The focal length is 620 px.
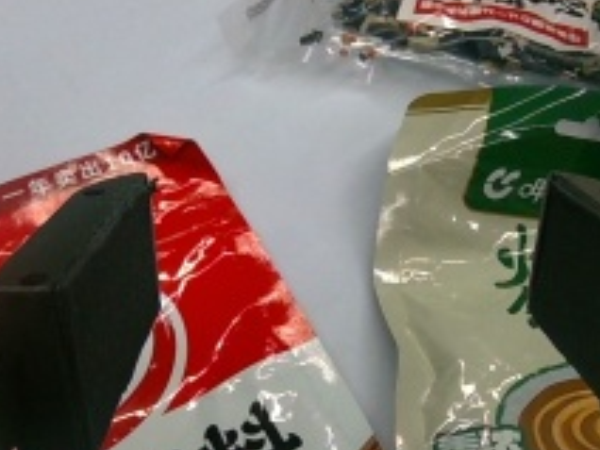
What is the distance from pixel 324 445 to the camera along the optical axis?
16.7 centimetres

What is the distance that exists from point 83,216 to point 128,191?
0.037 ft

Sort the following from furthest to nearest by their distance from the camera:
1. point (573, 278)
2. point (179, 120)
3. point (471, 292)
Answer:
point (179, 120) > point (471, 292) > point (573, 278)

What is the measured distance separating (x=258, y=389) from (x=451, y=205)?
0.10 m

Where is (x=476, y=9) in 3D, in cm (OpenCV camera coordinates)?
(8.1, -9.8, 28.1)

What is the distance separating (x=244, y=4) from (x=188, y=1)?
1.12 inches

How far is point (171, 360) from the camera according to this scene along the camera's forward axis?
0.604 ft

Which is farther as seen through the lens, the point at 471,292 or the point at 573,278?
the point at 471,292

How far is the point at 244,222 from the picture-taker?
0.22m

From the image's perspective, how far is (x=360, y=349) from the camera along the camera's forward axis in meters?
0.20

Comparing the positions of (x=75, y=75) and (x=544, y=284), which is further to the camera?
(x=75, y=75)

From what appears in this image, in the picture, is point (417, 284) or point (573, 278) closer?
point (573, 278)

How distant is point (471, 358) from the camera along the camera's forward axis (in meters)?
0.18

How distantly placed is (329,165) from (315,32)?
0.07m

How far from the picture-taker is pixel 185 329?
19.1 cm

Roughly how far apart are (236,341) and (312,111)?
0.11 meters

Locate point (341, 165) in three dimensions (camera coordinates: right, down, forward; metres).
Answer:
(0.016, -0.023, 0.243)

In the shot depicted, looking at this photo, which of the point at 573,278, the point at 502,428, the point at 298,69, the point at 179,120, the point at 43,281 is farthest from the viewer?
the point at 298,69

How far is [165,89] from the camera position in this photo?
26.9 centimetres

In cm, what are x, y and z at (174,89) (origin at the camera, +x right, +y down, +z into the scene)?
(-5.4, -5.9, 26.9)

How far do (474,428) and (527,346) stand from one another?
0.03 meters

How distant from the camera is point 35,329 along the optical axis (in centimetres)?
7.3

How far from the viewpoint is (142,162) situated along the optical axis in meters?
0.23
